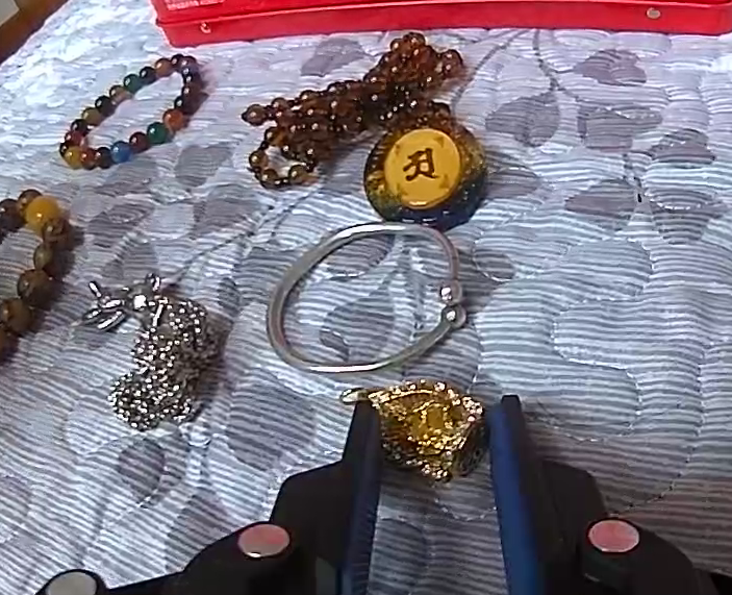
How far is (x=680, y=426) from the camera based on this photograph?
4.49 inches

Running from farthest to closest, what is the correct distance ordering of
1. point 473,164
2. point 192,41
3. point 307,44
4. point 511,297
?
1. point 192,41
2. point 307,44
3. point 473,164
4. point 511,297

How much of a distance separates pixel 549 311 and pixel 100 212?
154mm

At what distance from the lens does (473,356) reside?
0.14 metres

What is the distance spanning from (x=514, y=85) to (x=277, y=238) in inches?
3.49

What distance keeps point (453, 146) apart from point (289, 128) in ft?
0.17

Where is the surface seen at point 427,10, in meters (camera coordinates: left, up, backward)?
(-0.021, 0.104, -0.216)

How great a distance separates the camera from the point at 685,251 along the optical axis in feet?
0.45

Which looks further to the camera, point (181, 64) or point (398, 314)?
point (181, 64)

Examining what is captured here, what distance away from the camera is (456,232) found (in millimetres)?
161

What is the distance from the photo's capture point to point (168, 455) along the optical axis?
0.14 metres

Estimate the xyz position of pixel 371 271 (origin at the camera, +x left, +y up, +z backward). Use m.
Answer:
(-0.001, 0.006, -0.161)

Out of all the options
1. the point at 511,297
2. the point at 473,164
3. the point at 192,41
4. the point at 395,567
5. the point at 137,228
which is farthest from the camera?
the point at 192,41

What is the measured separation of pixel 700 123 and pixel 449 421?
4.48 inches

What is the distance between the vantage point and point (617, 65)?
18.5cm

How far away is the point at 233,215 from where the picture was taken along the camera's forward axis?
18.8 centimetres

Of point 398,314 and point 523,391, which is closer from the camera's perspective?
point 523,391

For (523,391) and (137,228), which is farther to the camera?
(137,228)

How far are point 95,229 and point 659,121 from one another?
0.18m

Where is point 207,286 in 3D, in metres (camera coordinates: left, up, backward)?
(0.044, 0.003, -0.173)

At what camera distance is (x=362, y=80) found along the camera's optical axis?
193 mm

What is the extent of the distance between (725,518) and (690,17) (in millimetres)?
163

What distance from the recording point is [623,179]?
0.511 feet
